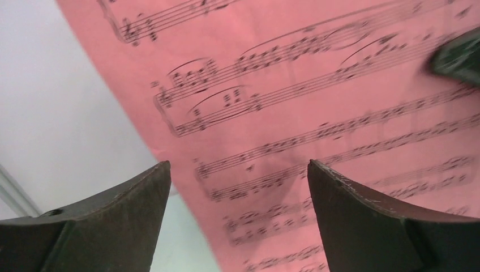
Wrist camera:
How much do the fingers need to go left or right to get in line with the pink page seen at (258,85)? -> 1.1 cm right
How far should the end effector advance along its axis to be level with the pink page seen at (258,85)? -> 2.6 cm
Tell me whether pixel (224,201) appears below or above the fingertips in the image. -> below
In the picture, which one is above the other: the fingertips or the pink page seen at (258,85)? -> the pink page seen at (258,85)
